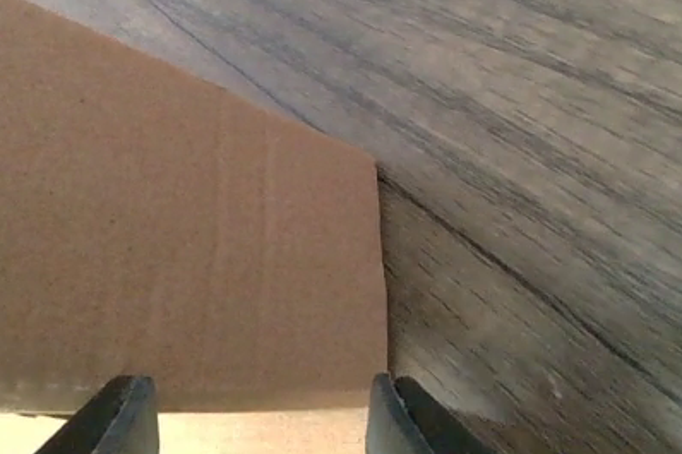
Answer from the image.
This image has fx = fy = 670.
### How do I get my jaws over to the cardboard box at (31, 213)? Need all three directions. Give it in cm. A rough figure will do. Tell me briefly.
3cm to the left, 3cm up and 0cm forward, gripper frame.

